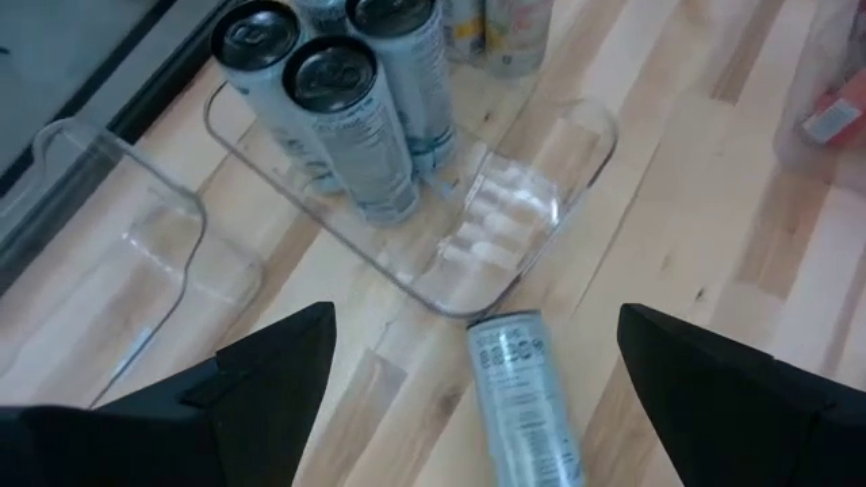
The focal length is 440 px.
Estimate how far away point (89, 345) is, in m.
0.376
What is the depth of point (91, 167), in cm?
42.6
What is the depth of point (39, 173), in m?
0.422
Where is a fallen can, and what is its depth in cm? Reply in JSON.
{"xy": [521, 392], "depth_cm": 28.2}
